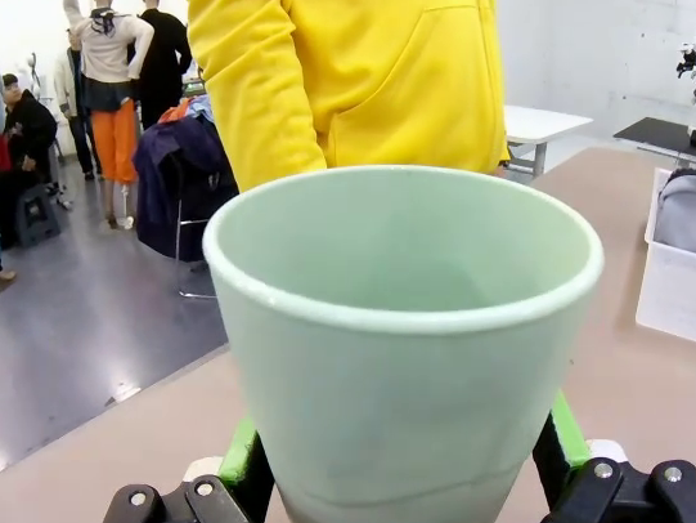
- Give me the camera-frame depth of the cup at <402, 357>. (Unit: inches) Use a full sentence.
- The cup at <402, 357> appears at a camera distance of 2.7 in.
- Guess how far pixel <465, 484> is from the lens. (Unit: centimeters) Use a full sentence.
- The estimated depth of pixel <465, 484> from the camera is 8.7 cm.
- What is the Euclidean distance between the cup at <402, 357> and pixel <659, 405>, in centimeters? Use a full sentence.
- The cup at <402, 357> and pixel <659, 405> sit about 27.7 cm from each other.
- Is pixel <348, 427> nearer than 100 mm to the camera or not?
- yes
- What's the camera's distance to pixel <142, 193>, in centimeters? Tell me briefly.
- The camera is separated from pixel <142, 193> by 205.2 cm.
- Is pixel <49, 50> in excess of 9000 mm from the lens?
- no
